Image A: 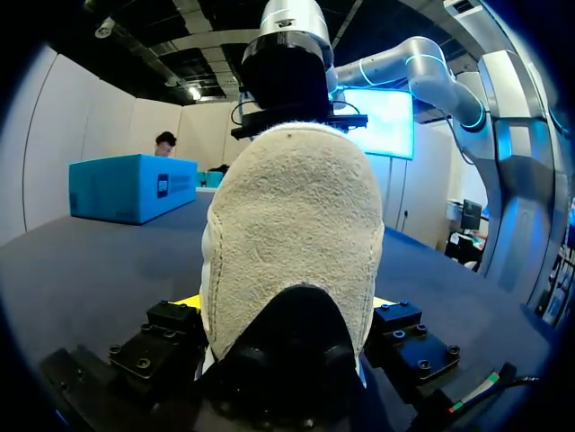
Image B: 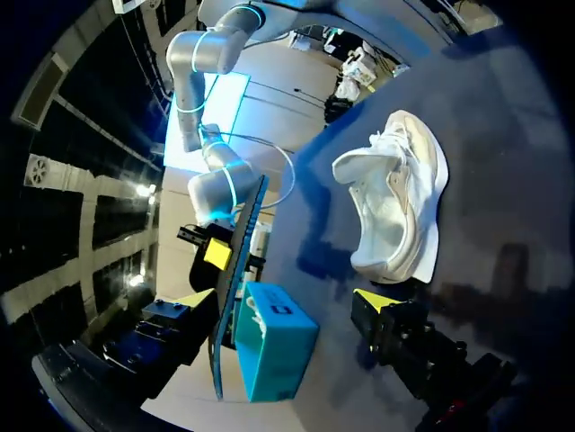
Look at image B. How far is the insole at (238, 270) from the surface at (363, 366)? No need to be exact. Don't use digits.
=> three hundred twenty-four millimetres
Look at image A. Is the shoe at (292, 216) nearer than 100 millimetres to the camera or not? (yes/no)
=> yes
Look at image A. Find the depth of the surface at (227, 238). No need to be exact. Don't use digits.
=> sixty-three millimetres
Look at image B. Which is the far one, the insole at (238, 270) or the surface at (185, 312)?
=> the insole at (238, 270)
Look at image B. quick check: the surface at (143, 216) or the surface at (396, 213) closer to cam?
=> the surface at (396, 213)
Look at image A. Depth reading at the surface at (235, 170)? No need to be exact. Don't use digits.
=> sixty-seven millimetres
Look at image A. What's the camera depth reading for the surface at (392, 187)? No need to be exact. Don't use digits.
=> two thousand one hundred thirty-nine millimetres
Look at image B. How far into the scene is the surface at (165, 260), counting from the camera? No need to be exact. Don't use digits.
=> two thousand two hundred twenty-two millimetres
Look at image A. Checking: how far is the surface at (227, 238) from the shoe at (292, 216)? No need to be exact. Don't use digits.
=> twenty-three millimetres
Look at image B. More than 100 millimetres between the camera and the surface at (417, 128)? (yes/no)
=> yes
